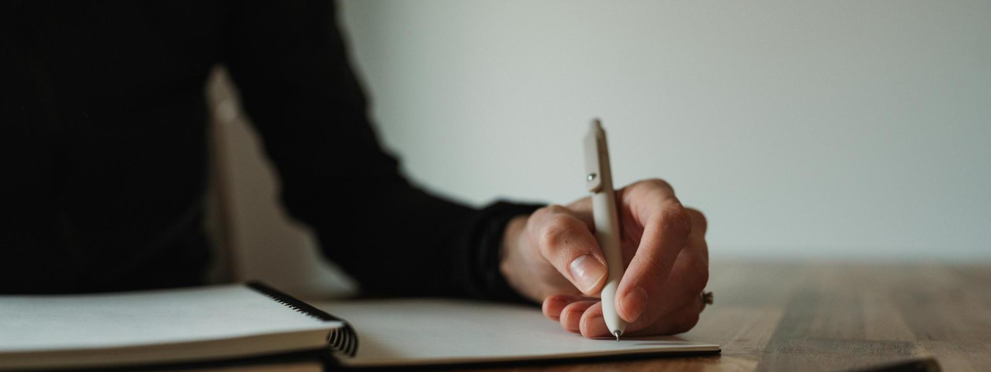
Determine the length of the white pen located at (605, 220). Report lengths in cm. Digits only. 13.0
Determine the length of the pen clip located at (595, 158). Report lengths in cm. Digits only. 4.5
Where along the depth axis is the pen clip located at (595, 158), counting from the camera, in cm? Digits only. 64.3
